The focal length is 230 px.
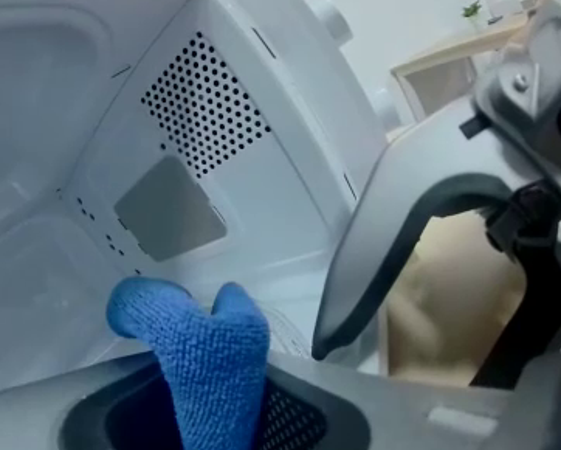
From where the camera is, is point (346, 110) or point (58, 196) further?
point (58, 196)

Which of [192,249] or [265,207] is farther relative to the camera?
[192,249]

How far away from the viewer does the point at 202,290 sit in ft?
0.67

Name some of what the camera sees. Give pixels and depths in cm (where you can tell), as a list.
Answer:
- grey panel (168, 210): 16.5 cm
- perforated vent (208, 109): 11.9 cm
- blue cloth (202, 368)

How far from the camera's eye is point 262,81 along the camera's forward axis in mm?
107

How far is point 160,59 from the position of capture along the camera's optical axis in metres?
0.11

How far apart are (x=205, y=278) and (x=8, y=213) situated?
0.20m

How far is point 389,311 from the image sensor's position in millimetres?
166

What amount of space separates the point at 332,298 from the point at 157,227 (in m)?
0.15

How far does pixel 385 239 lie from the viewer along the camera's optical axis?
8.3 cm

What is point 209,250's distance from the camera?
17.7 cm

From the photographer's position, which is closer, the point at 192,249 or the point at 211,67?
the point at 211,67

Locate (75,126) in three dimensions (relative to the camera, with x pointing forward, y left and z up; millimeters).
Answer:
(120, 143, 76)

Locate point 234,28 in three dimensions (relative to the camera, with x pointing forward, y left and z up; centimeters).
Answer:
(9.3, 1.6, 9.4)

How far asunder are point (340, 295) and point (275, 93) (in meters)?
0.10

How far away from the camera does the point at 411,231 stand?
81mm

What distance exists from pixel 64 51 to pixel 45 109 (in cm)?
4.9

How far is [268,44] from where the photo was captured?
4.94 inches
